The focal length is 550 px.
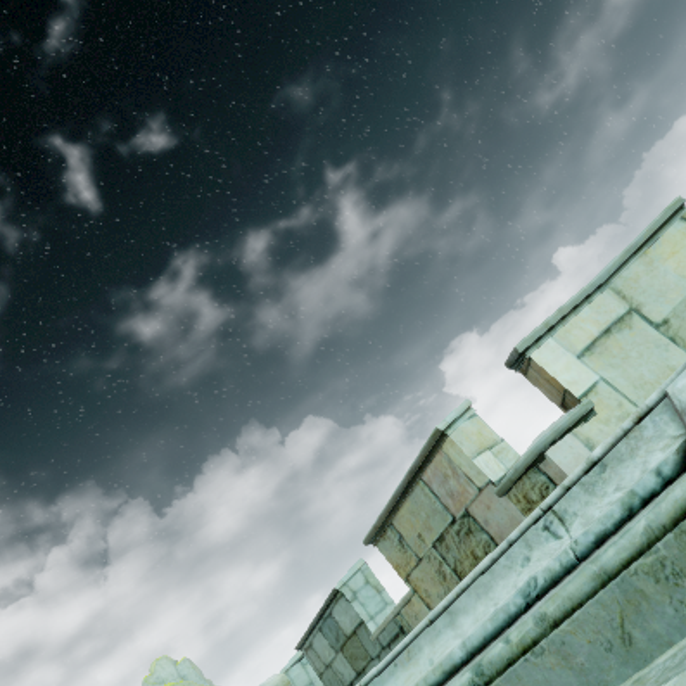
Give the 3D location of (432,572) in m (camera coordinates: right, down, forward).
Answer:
(1.04, 2.65, 6.25)

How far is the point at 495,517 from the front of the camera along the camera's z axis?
5.37m

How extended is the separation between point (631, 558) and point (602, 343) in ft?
12.7

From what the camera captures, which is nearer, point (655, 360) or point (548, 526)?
point (548, 526)

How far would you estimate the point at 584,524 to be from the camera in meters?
2.10

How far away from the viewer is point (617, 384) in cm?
502

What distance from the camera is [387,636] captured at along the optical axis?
720 cm

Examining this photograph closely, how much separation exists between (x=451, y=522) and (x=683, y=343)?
285 cm

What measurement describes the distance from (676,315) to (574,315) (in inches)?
34.8

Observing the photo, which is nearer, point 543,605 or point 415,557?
point 543,605

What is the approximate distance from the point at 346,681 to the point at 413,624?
243cm

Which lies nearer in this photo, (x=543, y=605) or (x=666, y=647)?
(x=666, y=647)

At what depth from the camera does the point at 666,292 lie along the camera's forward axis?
524 cm

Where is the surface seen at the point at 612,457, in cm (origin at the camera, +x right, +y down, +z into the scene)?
(103, 44, 208)

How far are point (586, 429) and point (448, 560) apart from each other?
2228 mm

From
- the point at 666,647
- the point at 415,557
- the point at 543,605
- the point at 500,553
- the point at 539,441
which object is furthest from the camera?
the point at 415,557

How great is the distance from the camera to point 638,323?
17.2 ft

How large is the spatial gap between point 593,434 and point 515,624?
3134 mm

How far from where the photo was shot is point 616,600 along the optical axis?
1765 mm

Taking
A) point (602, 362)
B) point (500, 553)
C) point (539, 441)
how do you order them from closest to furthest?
1. point (500, 553)
2. point (539, 441)
3. point (602, 362)

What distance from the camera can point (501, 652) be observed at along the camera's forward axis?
1.97 m

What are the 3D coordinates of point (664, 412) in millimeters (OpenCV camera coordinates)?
(1158, 254, 1970)

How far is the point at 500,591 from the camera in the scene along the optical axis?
2341 mm
